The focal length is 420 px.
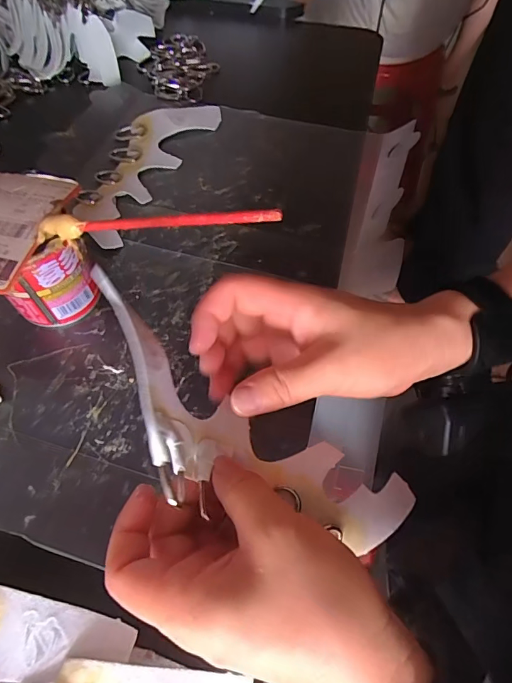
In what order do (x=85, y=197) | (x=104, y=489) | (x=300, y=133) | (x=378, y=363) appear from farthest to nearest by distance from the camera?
(x=300, y=133)
(x=85, y=197)
(x=104, y=489)
(x=378, y=363)

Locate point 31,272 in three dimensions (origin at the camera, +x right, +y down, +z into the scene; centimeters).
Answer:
(-14.2, -4.4, 26.8)

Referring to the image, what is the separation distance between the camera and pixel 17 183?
0.974 ft

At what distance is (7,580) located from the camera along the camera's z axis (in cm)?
22.7

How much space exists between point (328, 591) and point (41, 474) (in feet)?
0.639

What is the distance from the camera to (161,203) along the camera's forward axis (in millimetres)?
382

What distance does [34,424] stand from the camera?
28.1 cm

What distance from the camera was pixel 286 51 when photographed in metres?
0.611

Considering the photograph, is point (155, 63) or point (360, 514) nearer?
point (360, 514)

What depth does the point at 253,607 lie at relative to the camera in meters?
0.148

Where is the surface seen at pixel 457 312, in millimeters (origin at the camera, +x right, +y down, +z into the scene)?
(104, -15, 218)

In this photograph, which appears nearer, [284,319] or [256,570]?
[256,570]

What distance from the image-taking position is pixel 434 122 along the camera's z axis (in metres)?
1.325

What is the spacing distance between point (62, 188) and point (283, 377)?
212 millimetres

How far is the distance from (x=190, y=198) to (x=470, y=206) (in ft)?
2.591

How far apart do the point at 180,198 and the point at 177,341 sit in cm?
15.1

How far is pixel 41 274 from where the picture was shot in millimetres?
272

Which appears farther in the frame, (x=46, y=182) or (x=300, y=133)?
(x=300, y=133)

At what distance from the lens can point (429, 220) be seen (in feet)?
3.264

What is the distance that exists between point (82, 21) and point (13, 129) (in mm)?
145

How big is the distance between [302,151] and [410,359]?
29.3 cm

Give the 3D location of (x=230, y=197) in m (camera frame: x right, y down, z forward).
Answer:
(-0.023, -0.131, 0.384)

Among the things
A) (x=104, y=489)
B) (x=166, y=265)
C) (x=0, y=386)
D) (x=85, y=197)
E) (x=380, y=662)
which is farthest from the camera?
(x=85, y=197)
